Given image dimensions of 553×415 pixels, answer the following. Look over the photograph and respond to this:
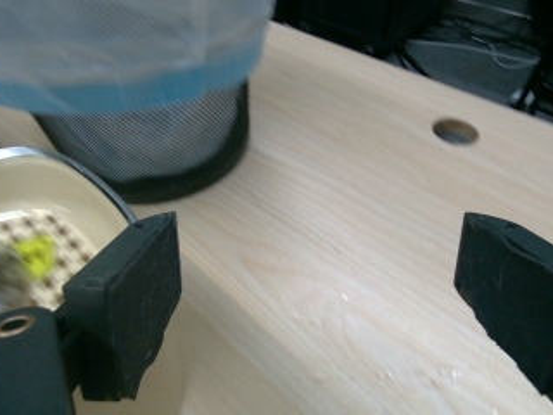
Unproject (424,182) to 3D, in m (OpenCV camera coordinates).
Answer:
(0.143, -0.024, 0.359)

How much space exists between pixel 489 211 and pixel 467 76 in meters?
1.703

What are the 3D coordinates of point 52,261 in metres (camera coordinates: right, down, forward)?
(-0.107, 0.026, 0.181)

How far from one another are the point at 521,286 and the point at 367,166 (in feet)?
1.018

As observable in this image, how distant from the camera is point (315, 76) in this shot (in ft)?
1.635

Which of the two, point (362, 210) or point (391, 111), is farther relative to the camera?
point (391, 111)

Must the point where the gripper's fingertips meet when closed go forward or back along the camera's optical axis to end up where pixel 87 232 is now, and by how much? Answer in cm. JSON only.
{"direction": "forward", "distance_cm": 7.8}

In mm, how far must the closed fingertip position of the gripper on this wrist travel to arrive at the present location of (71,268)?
127

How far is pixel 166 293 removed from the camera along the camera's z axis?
0.087 meters

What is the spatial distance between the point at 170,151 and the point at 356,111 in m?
0.230

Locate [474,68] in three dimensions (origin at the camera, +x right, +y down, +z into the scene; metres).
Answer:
(0.968, -0.681, 1.805)

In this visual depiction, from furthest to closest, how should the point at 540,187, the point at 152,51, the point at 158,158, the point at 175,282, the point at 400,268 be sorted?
the point at 540,187 > the point at 158,158 > the point at 400,268 > the point at 152,51 > the point at 175,282

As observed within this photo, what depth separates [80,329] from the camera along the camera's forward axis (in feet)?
0.212

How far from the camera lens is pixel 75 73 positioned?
0.226 m

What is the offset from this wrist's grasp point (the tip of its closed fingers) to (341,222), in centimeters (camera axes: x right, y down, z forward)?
(4.6, 0.6, 21.6)

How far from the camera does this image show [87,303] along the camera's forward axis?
63mm

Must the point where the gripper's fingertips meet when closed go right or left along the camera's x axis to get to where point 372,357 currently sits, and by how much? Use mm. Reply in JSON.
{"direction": "right", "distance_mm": 53}

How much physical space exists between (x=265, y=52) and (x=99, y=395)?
1.784 feet

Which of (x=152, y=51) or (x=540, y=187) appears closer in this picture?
(x=152, y=51)

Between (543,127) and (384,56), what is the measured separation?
1.638 metres

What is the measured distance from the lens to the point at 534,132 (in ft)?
1.344

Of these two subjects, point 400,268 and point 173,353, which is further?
point 400,268

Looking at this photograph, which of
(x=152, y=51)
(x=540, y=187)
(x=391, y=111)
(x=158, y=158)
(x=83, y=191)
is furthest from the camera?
(x=391, y=111)

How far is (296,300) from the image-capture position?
0.279 metres

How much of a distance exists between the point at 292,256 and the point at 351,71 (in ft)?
1.029

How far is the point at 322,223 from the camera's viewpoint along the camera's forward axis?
0.328 m

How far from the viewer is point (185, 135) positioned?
1.029 feet
